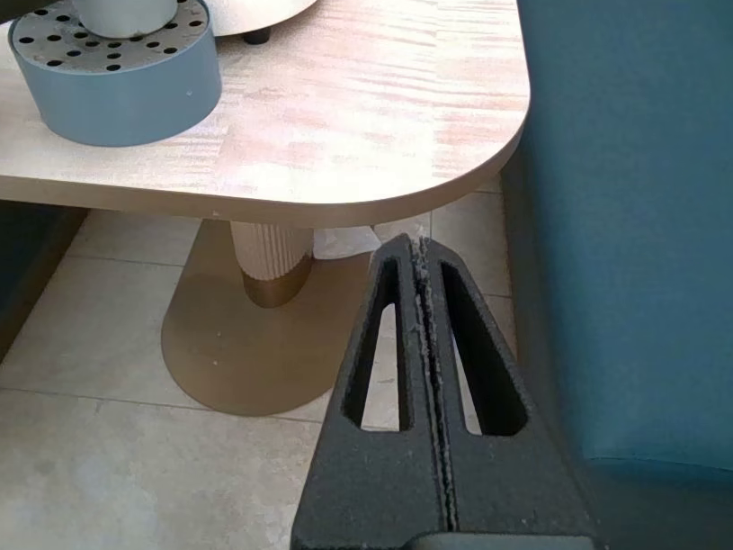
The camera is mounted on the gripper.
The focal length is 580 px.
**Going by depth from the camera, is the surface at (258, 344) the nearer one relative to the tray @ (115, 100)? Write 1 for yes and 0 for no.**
0

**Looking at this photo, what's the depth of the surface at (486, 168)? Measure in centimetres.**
36.4 centimetres

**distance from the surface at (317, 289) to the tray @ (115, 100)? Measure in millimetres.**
920 millimetres

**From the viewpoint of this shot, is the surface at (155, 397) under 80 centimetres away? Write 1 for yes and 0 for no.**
0

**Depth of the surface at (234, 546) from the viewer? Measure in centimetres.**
90.7 centimetres

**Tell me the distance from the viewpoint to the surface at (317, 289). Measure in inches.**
49.0 inches

